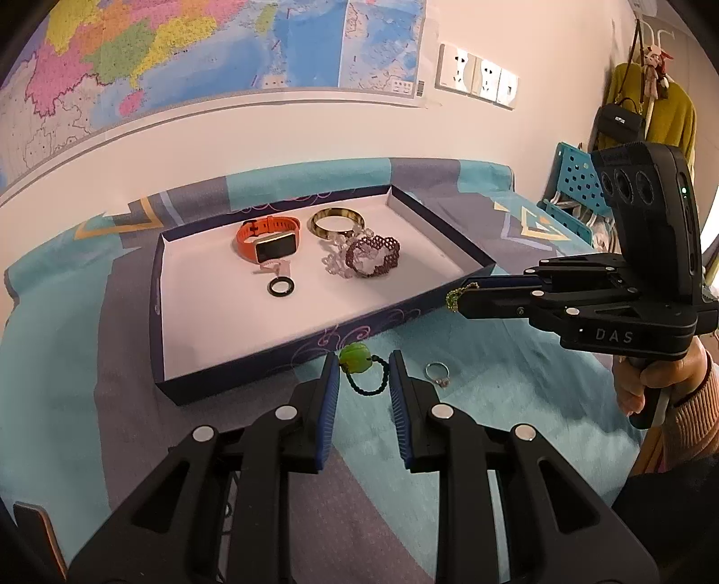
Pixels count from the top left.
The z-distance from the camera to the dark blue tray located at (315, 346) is 17.6 cm.
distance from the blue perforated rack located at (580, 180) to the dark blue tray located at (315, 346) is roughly 92.5 cm
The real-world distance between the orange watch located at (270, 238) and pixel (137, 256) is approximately 17.5 cm.
